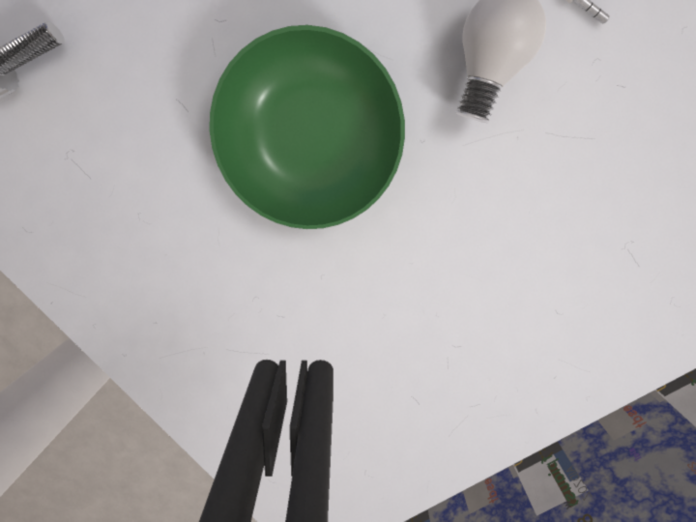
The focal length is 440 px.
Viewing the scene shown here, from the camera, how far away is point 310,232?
0.376 m

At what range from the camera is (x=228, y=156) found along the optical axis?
1.083ft

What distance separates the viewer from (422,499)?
46.7 cm

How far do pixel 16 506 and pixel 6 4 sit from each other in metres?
1.668

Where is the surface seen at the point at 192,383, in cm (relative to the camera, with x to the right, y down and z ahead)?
(-15.0, 11.8, 42.5)

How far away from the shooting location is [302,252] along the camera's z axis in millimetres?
382

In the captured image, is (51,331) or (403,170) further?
(51,331)

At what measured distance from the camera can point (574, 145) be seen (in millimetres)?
351

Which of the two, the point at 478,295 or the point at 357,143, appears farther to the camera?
the point at 478,295

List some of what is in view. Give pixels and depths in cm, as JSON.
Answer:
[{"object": "bowl", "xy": [306, 127], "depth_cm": 34.5}, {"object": "bolt", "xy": [25, 53], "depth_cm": 31.2}, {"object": "bulb", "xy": [498, 49], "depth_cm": 28.6}]

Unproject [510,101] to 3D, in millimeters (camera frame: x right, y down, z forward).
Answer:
(127, -124, 341)

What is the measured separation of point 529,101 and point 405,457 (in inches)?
13.90

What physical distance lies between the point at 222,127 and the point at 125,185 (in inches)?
4.26

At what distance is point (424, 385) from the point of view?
0.423 m

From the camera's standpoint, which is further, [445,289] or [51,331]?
[51,331]

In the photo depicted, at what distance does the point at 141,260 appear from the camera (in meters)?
0.386

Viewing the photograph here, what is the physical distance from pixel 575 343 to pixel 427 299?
0.146 metres

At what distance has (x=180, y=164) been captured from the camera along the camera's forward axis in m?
0.359
